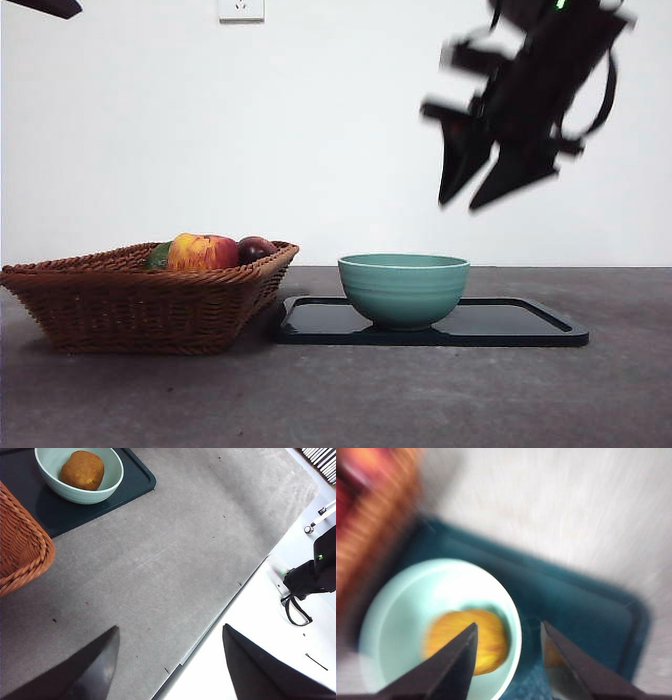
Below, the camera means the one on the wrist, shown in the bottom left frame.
**how far to the brown-orange fruit at (82,470) from the fingertips
Answer in a sentence.**
Distance is 32.0 centimeters.

